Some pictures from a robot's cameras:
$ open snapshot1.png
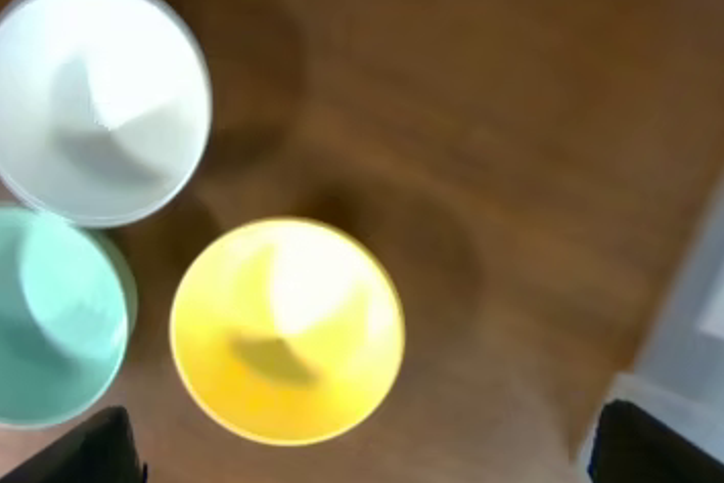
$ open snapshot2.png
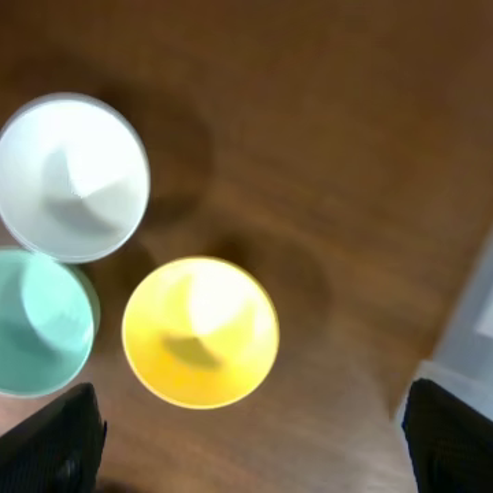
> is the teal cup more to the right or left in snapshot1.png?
left
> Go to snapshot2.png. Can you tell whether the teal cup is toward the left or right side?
left
